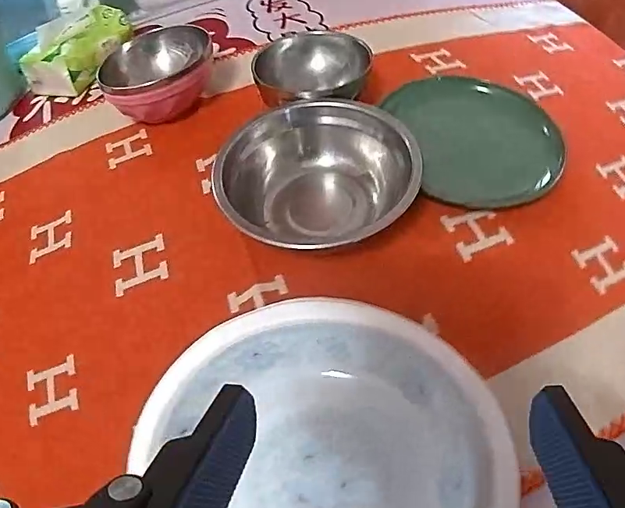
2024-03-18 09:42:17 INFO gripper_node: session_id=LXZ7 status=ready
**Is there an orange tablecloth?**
Yes, there is.

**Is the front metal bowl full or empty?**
Empty.

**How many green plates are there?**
There is one green plate.

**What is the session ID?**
The session ID is LXZ7.

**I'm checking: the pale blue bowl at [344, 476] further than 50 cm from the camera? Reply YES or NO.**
NO

